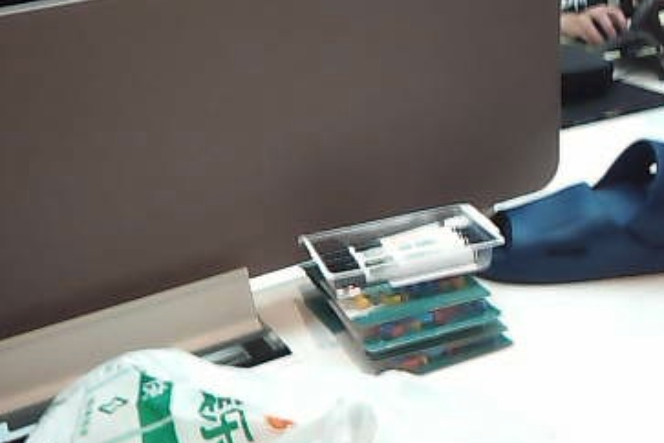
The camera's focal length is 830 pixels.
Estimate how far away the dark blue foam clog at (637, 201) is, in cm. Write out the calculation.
Real size ≈ 13.1 cm
Edges: (632, 146), (645, 273)
Apparent size = √((645 - 632)² + (273 - 146)²) = 128 px
Depth = focal length × real size / apparent size = 830 × 13.1 / 128 = 84.9 cm
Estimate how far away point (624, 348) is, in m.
0.712
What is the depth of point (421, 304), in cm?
74.3
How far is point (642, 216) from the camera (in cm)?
80.2
